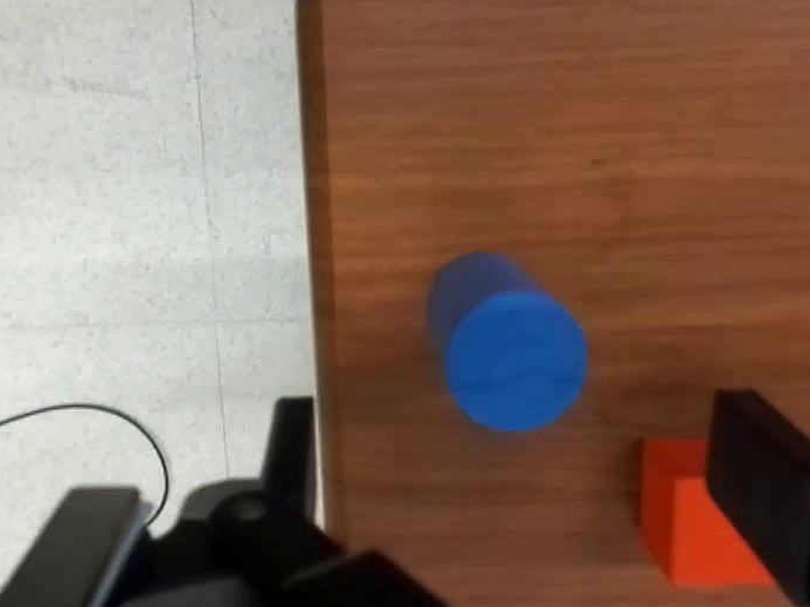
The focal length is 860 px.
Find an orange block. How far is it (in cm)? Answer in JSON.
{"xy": [691, 540], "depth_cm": 22.0}
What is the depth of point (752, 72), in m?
0.220
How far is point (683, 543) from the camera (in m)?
0.220
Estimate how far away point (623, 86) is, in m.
0.222
